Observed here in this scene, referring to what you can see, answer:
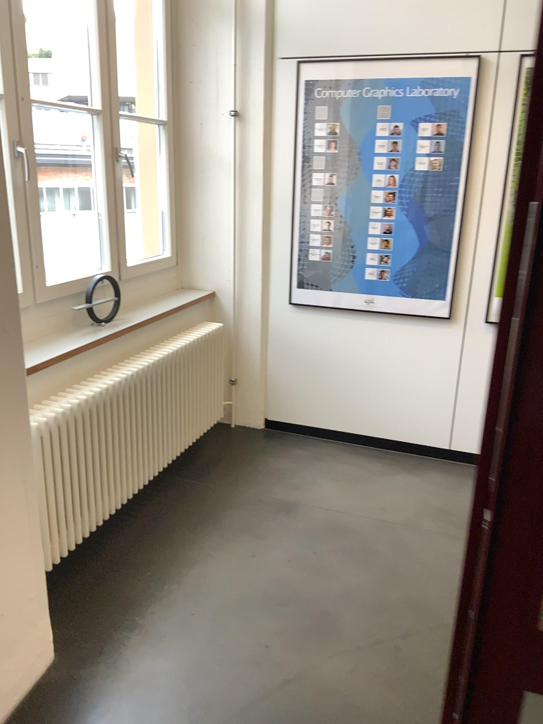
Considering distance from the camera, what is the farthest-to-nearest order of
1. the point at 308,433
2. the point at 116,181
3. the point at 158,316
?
the point at 308,433
the point at 158,316
the point at 116,181

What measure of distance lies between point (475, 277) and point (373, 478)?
3.96ft

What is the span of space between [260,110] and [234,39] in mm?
385

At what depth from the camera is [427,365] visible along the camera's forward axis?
3404 mm

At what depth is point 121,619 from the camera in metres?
2.21

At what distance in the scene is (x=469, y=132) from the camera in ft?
9.82

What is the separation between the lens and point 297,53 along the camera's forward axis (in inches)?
125

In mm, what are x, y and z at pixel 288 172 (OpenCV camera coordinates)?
(101, -1008, 3354)

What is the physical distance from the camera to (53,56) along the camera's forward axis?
3.70m

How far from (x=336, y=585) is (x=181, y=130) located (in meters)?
2.57

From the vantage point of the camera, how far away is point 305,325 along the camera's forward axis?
11.7 feet

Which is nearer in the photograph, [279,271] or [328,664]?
[328,664]

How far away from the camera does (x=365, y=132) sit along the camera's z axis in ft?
10.3

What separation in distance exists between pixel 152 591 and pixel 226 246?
2003 millimetres

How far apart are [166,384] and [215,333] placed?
0.57 meters

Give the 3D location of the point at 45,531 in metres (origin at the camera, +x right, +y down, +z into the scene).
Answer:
(-0.81, 0.64, 2.16)

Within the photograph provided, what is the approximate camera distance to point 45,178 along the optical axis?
11.9 ft

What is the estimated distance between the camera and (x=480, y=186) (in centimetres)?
304

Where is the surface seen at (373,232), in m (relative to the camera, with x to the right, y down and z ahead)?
(0.56, -0.66, 3.27)

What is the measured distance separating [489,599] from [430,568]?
1952 millimetres

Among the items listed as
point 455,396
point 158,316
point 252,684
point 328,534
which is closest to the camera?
point 252,684

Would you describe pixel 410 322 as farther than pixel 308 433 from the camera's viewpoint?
No

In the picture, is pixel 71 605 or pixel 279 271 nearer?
pixel 71 605
